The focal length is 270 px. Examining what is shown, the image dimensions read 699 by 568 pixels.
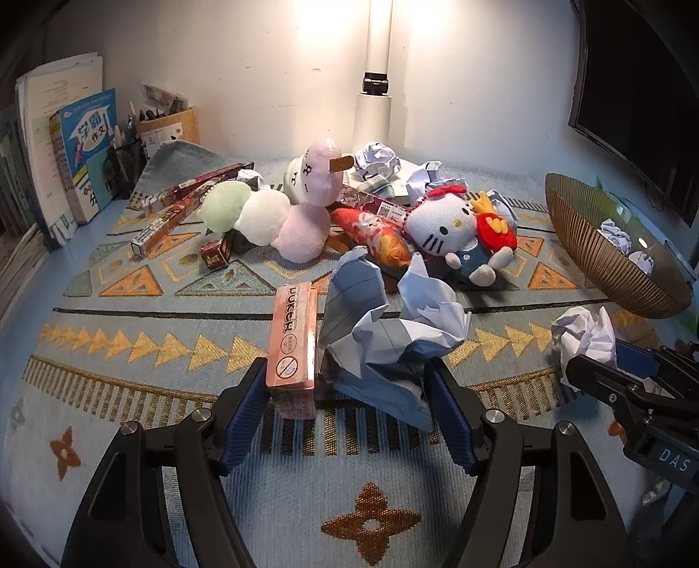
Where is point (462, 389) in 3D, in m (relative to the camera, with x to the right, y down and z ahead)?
(0.041, 0.035, 0.085)

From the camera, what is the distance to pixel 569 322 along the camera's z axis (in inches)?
4.75

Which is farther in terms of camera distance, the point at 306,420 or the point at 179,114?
the point at 179,114

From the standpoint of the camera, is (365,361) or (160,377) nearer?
(365,361)

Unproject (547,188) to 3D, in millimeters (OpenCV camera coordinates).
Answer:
(222, -114, 219)

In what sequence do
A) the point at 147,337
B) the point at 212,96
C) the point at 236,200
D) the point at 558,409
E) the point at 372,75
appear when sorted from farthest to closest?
the point at 212,96
the point at 372,75
the point at 236,200
the point at 147,337
the point at 558,409

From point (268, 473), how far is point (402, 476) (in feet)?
0.20

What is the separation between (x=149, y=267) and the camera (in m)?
0.19

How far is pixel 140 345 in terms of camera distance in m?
0.14

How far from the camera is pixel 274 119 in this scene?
1.091 feet

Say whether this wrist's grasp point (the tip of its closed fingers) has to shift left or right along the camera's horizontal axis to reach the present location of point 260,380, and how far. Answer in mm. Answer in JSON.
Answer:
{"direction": "left", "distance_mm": 33}

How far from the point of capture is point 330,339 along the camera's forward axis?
11.8 centimetres

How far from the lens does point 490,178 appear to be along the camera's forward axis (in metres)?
0.38

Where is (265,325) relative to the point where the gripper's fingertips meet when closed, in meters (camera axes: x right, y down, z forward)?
(-0.050, -0.014, 0.029)

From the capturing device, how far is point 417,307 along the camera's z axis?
0.375ft

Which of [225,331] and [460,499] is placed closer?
[460,499]

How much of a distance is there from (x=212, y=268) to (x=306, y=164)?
0.11m

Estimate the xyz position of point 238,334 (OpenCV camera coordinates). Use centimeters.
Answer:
(-6.6, 2.6, 15.4)

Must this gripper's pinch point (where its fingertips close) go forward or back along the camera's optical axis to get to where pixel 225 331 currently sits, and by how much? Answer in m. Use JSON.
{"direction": "forward", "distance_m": 0.024}

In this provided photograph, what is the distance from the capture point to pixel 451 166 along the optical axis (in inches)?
15.36

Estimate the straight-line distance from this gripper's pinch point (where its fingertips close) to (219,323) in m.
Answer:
0.09

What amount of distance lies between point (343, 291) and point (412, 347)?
38 mm

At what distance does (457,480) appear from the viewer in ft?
0.32

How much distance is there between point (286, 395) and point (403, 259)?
0.12 metres

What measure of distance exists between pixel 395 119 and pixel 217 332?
1.232ft

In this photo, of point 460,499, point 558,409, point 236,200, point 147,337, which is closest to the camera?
point 460,499
